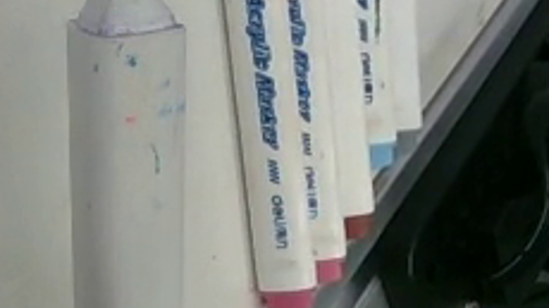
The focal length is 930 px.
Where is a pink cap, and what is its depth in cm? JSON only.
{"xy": [285, 304], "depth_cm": 21.4}
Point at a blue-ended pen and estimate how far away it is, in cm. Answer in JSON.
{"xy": [127, 51], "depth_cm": 9.3}
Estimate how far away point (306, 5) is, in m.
0.202
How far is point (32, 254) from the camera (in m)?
0.163
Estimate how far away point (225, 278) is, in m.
0.206
